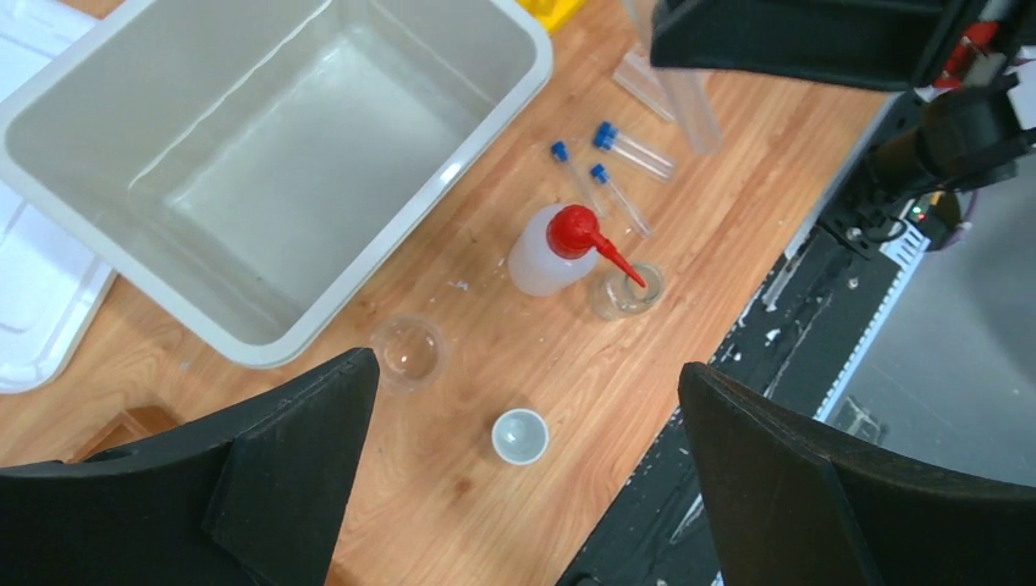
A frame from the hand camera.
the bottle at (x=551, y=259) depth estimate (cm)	37.3
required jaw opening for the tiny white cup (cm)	4.7
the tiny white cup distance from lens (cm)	43.5
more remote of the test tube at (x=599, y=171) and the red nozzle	test tube
